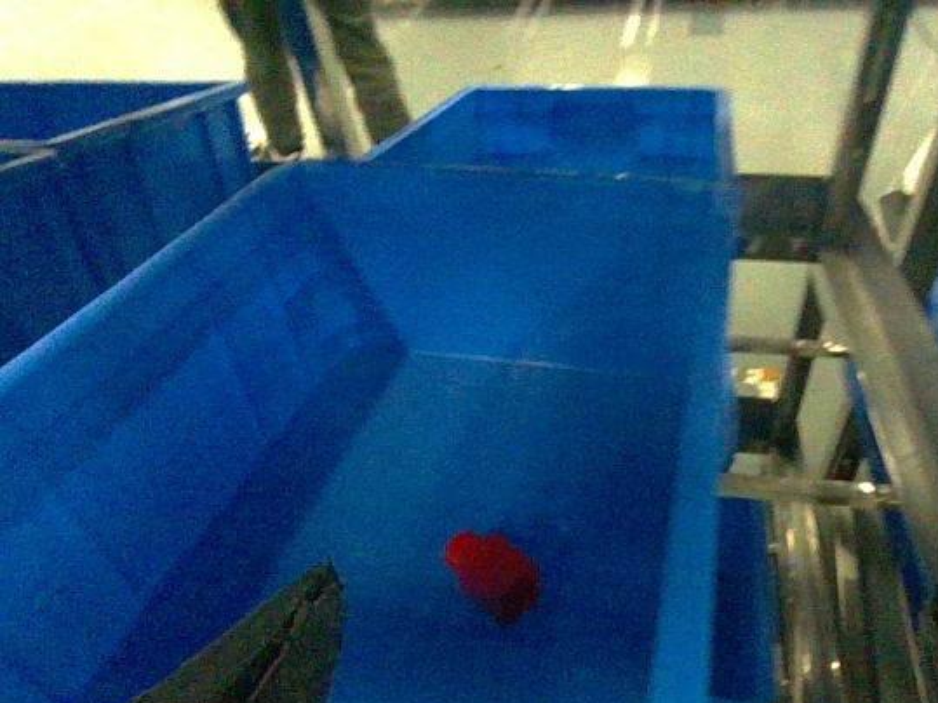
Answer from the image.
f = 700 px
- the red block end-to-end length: 0.060m.
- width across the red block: 0.039m.
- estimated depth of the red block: 0.392m.
